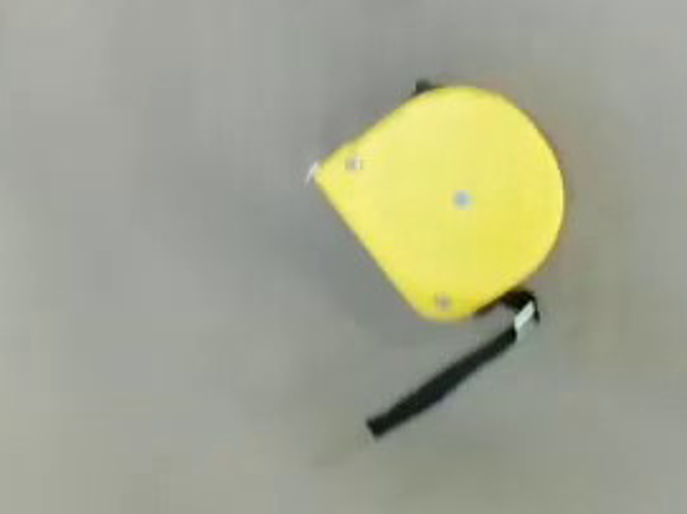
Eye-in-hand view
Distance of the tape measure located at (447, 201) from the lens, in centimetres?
I'd estimate 24.6 centimetres.
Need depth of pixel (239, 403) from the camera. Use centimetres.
It's roughly 29.3 centimetres from the lens.
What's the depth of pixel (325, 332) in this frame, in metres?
Approximately 0.283 metres.
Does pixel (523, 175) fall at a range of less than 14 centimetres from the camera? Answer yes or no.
no
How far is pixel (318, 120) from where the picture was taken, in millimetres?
Looks like 270 millimetres.
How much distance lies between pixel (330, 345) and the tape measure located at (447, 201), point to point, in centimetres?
That's roughly 6.5 centimetres.
